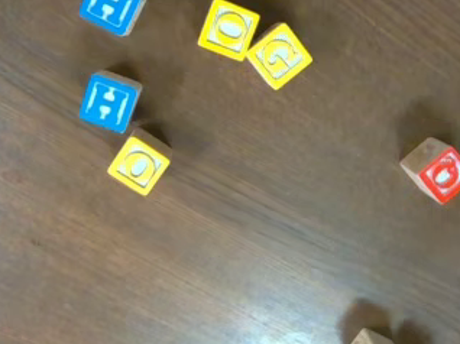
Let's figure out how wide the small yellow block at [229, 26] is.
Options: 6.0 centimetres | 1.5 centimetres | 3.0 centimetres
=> 3.0 centimetres
